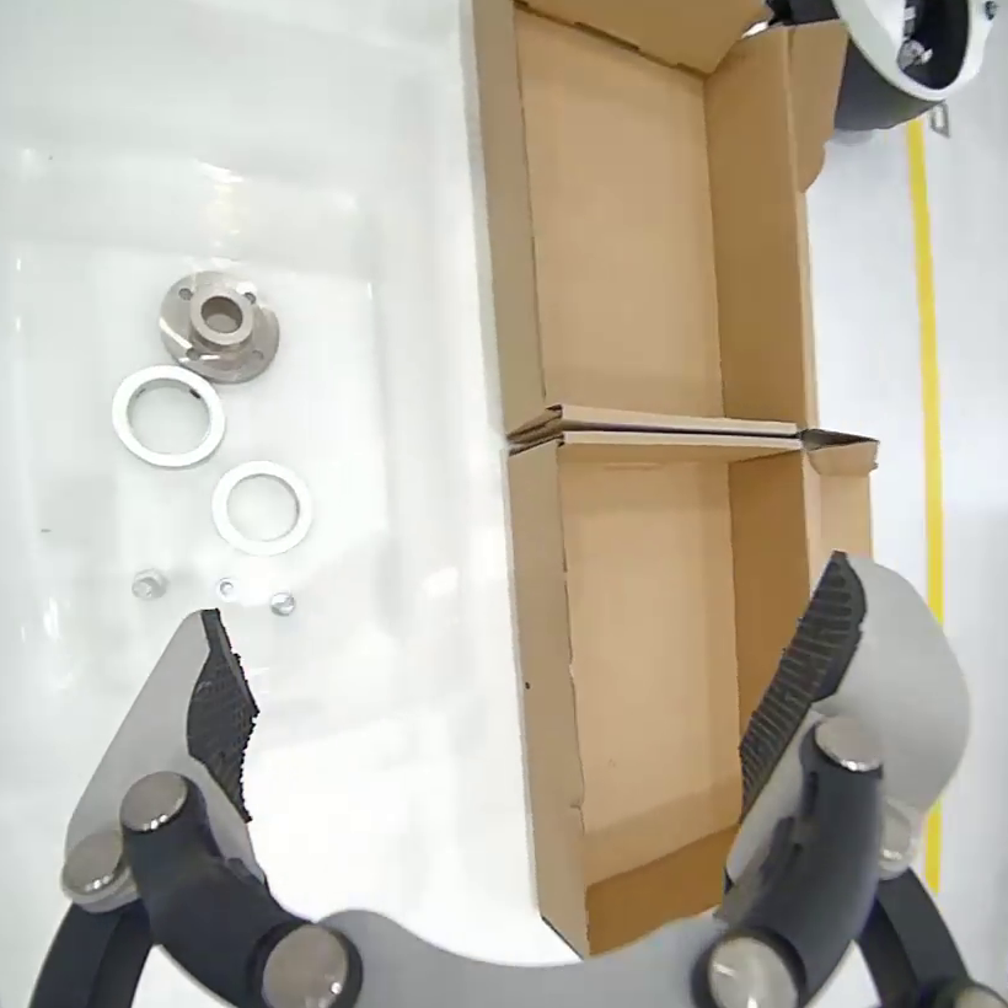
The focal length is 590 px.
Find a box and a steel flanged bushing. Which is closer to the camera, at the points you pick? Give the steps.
Box: at (654, 144), depth ≈ 44.3 cm
Steel flanged bushing: at (216, 328), depth ≈ 30.0 cm
Depths: 30.0 < 44.3
Answer: steel flanged bushing
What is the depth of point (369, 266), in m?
0.35
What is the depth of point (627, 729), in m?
0.44
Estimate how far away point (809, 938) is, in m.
0.06
